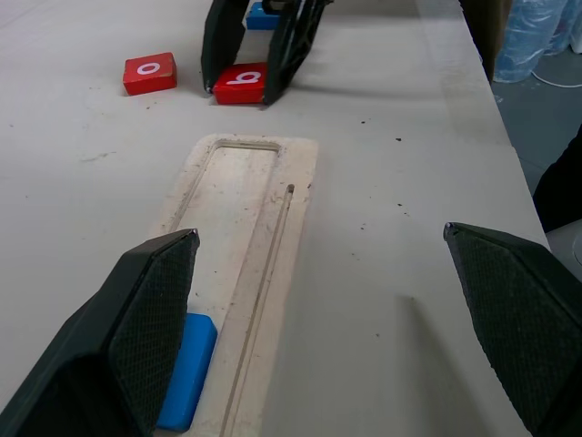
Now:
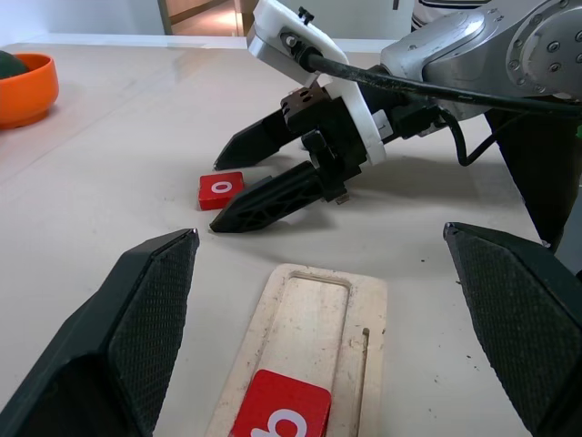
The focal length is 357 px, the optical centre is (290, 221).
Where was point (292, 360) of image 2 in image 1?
[212, 221]
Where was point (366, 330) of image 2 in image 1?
[290, 186]
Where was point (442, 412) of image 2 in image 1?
[365, 255]
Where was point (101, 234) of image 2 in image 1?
[19, 128]
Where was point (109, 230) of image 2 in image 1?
[28, 124]
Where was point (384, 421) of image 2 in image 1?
[304, 267]
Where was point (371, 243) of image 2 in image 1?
[309, 109]
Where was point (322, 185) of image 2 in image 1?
moved
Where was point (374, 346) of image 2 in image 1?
[297, 199]
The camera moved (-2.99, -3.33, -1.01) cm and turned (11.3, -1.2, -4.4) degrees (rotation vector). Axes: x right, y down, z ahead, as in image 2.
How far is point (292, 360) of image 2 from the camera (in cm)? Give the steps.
In image 1: (212, 221)
Lens distortion: small
Without the rotation = (212, 221) rotated by (-11.3, 1.2, 4.4) degrees = (216, 286)
Parallax in x = 216 - 292 = -76 px
Pixels from centre = 216 - 290 = -74 px
Depth = (focal length · move right - pixels from centre · move ahead) / parallax = (357 · (-2.99) - (-74) · (-1.01)) / (-76) = (-1067.43 - 74.74) / (-76) = -1142.17 / (-76) = 15.0 cm
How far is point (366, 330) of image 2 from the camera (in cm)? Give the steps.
In image 1: (290, 186)
Lens distortion: small
Without the rotation = (290, 186) rotated by (-11.3, 1.2, 4.4) degrees = (297, 257)
Parallax in y = 257 - 330 = -73 px
Pixels from centre = 257 - 221 = 36 px
Depth = (focal length · move down - pixels from centre · move ahead) / parallax = (357 · (-3.33) - 36 · (-1.01)) / (-73) = (-1188.81 - (-36.36)) / (-73) = -1152.45 / (-73) = 15.8 cm
